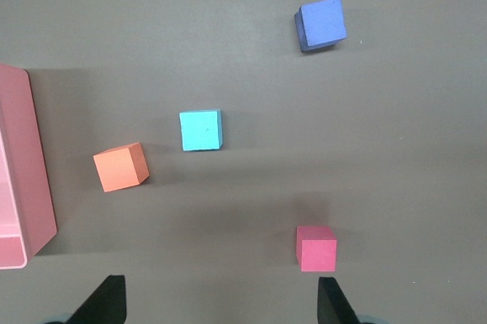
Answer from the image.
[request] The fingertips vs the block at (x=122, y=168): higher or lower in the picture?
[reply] lower
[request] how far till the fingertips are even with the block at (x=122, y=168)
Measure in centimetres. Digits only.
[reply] 35.6
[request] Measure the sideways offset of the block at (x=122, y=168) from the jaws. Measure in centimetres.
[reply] left: 18.4
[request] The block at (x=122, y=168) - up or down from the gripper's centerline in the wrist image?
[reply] up
